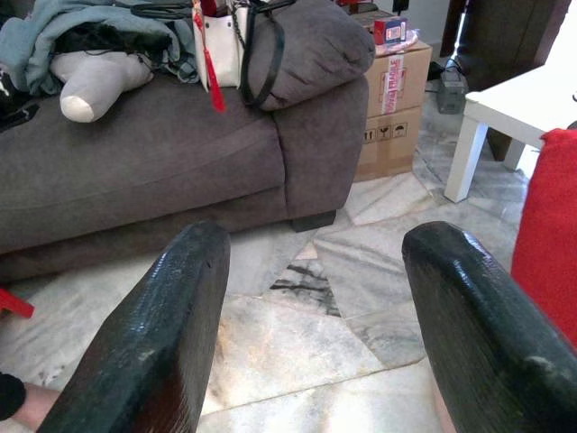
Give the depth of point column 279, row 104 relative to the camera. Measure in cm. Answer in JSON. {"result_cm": 75.3}
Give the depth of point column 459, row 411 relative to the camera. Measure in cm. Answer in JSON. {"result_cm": 7.4}
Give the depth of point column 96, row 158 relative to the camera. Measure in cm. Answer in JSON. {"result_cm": 76.5}
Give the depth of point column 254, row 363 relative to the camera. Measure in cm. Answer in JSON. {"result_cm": 81.9}
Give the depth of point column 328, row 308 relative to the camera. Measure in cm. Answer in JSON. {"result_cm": 90.2}
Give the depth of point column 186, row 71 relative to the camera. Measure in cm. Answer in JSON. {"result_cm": 87.6}
